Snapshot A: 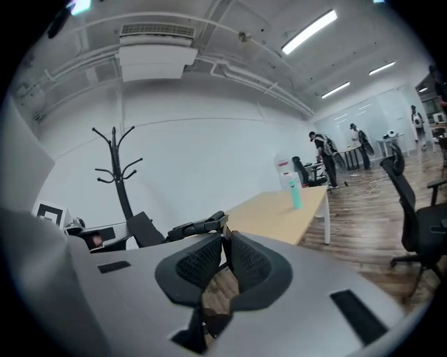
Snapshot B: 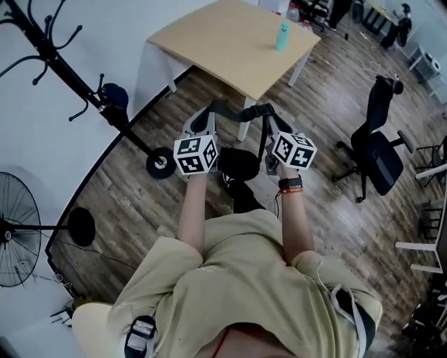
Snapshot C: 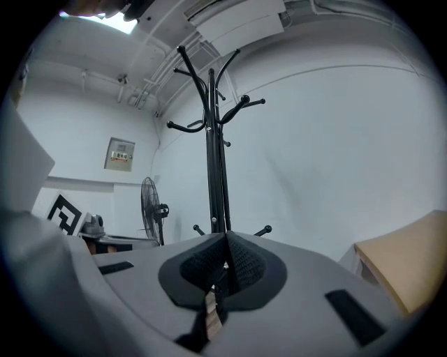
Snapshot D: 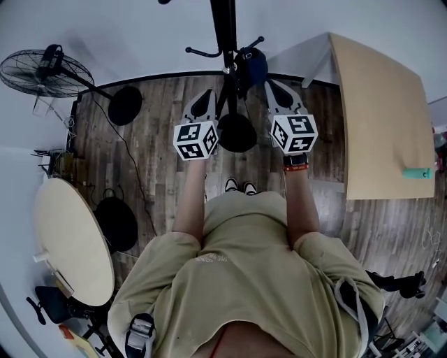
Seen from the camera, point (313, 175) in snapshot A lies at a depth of 2.90 meters.
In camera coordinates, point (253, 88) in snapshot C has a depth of 0.93 meters.
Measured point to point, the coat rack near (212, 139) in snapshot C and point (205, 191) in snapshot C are 0.85 meters apart.
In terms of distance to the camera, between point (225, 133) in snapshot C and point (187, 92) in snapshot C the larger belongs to point (187, 92) in snapshot C.
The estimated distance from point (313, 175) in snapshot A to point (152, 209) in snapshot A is 4.21 meters.
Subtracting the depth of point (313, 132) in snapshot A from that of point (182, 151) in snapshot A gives -1.53 meters.
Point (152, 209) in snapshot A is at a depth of 1.07 meters.
